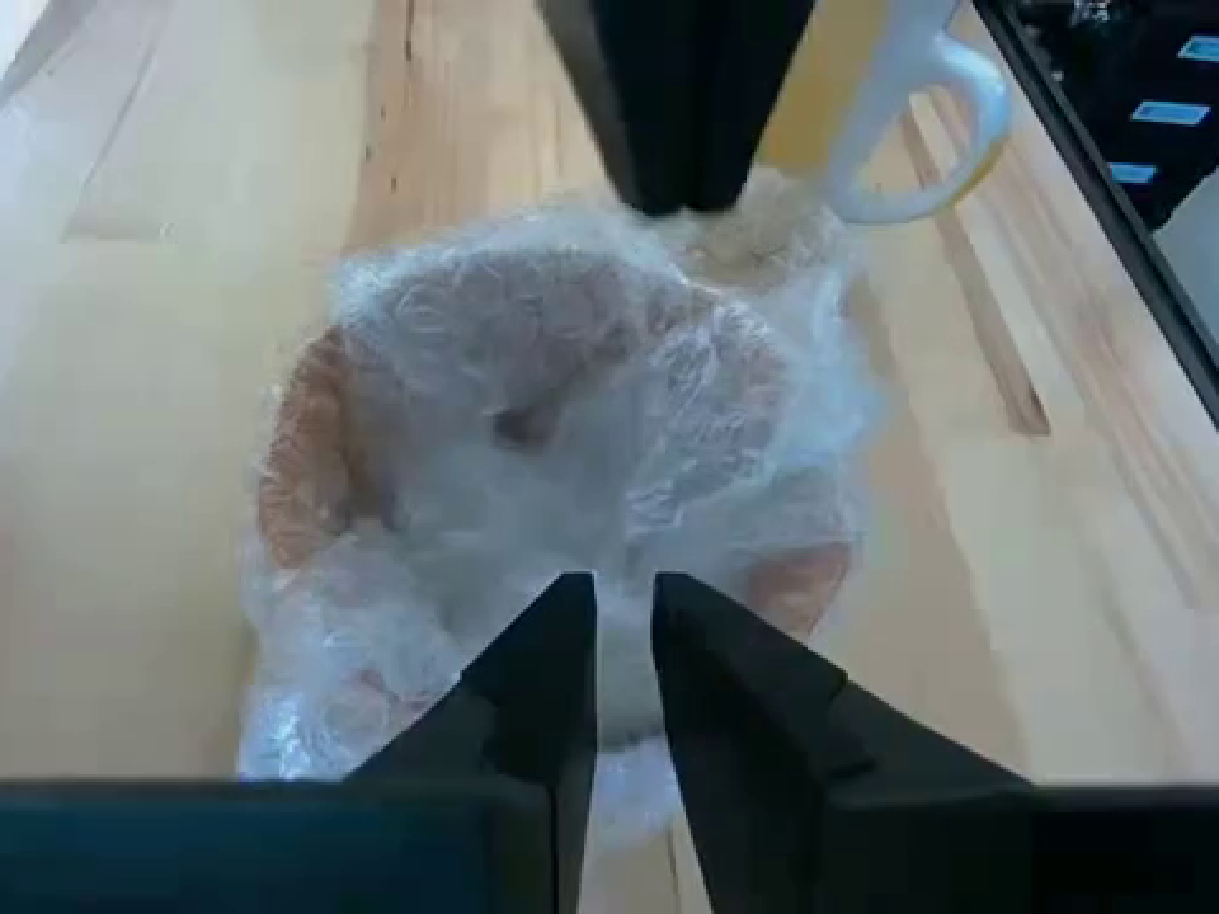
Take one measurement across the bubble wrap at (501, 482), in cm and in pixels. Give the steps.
True size ≈ 9.0 cm
Endpoints: (266, 451), (860, 531)
Size in the image = sqrt((860 - 266)^2 + (531 - 451)^2) = 599 px
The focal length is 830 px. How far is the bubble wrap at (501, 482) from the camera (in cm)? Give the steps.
Depth = focal length * true size / size in the image = 830 * 9.0 / 599 = 12.5 cm
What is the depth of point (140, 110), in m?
0.308
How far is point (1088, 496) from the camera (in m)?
0.257
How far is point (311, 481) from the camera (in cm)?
12.1
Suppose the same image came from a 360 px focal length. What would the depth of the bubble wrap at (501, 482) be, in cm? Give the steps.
Depth = focal length * true size / size in the image = 360 * 9.0 / 599 = 5.4 cm
